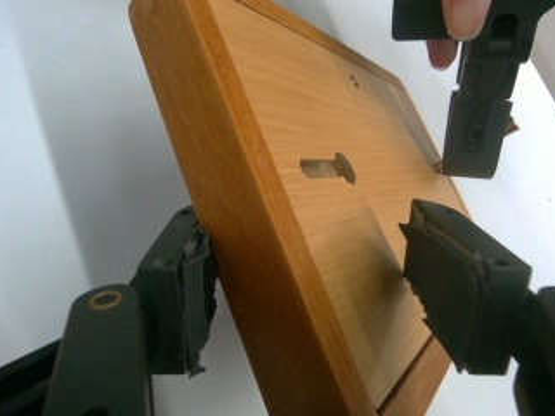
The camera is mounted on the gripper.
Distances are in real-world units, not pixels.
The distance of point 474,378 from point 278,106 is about 18 cm.
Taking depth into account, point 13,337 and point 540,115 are 43 cm apart.
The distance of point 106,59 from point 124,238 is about 7 cm.
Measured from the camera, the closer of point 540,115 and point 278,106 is point 278,106.
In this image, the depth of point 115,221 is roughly 13 cm.
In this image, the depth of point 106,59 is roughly 15 cm.
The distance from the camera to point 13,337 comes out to 11 cm.
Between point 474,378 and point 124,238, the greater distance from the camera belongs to point 474,378.
